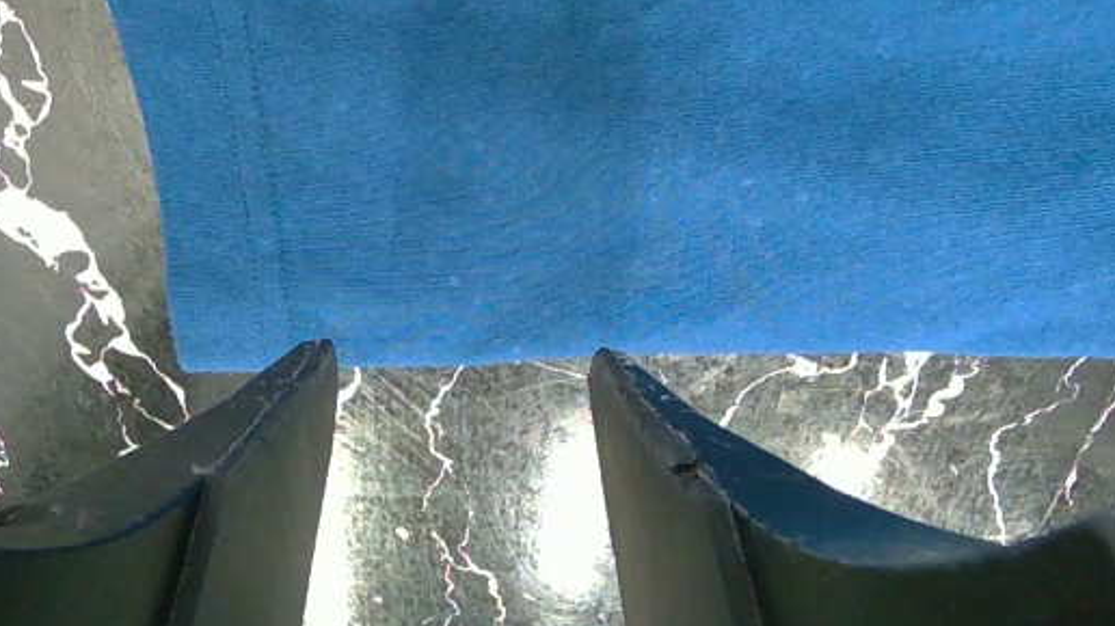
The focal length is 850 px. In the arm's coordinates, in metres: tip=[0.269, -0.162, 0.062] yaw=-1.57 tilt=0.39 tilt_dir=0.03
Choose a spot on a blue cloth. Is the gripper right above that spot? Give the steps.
Blue cloth: pixel (632, 42)
Going straight down, the gripper lands at: (468, 259)
Gap right in the picture ≈ 0.032 m
Gap up in the picture ≈ 0.047 m
Picture right, in the arm's axes = (cos(yaw), sin(yaw)) = (cos(-1.57), sin(-1.57)) = (0.001, -1.000)
Picture up, in the arm's axes = (-sin(yaw), cos(yaw)) = (1.000, 0.001)
Move = gap right × picture right + gap up × picture up = 0.032 × (0.001, -1.000) + 0.047 × (1.000, 0.001) = (0.047, -0.032) m
Goal = tip + move = (0.269, -0.162) + (0.047, -0.032) = (0.316, -0.194) m
Length of the move = √(0.047² + (-0.032)²) = 0.057 m
Lined up (within 0.02 m)? 0.057 ≥ 0.02, so no
